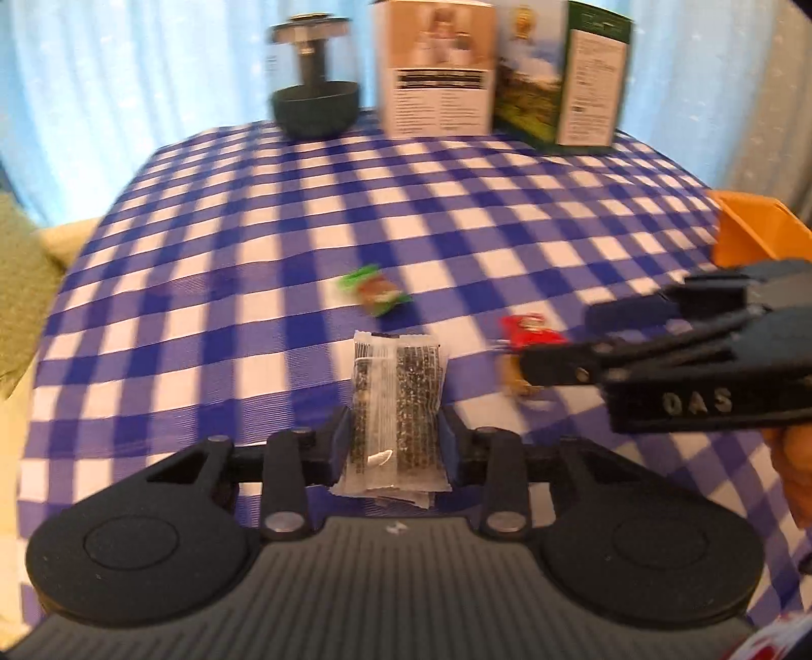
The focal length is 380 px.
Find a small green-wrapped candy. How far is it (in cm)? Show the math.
Location: (374, 291)
Edges: (358, 306), (385, 277)
Span in pixels = sqrt((385 - 358)**2 + (306 - 277)**2) = 40 px
Physical span ~ 2.5 cm
Depth = focal length * physical span / span in pixels = 380 * 2.5 / 40 = 23.8 cm
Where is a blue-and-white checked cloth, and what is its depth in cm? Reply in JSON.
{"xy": [254, 254], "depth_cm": 26.9}
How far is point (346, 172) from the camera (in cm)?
36.5
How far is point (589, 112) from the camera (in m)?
0.374
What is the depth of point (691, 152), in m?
0.667
